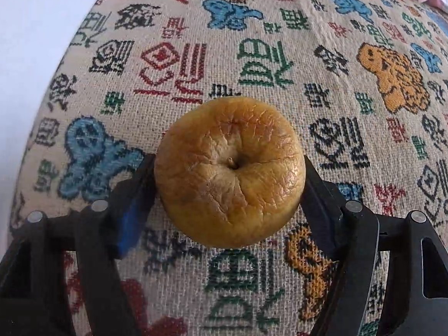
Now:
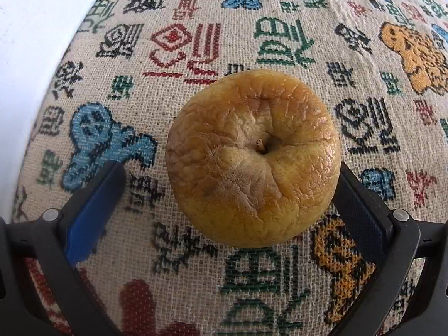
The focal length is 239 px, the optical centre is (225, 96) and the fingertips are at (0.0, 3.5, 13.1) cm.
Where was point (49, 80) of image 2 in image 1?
[44, 91]
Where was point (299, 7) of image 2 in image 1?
[281, 29]
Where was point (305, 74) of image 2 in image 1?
[283, 95]
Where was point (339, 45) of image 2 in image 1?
[317, 67]
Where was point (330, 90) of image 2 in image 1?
[306, 110]
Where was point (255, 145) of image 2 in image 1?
[226, 162]
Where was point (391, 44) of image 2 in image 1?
[368, 65]
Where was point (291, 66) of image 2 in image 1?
[271, 87]
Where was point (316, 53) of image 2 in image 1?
[295, 75]
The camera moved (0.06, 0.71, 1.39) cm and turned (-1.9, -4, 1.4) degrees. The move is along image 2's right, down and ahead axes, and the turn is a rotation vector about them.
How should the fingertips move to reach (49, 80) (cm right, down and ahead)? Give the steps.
In image 1: (44, 91)
Lens distortion: too large to triangulate
Estimated depth ≈ 14.4 cm
Right of the camera ≈ -13.2 cm
Down from the camera ≈ -1.2 cm
Offset = (right, down, depth) - fingertips = (-13.2, -1.2, 14.4) - (0.0, 3.5, 13.1) = (-13.2, -4.7, 1.3) cm
If I closed now, would that point be between the fingertips? no
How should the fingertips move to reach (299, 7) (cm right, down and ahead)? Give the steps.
In image 1: (281, 29)
Lens distortion: too large to triangulate
Estimated depth ≈ 19.8 cm
Right of the camera ≈ 6.7 cm
Down from the camera ≈ -8.0 cm
Offset = (right, down, depth) - fingertips = (6.7, -8.0, 19.8) - (0.0, 3.5, 13.1) = (6.7, -11.5, 6.7) cm
If I closed now, would that point be between the fingertips? no
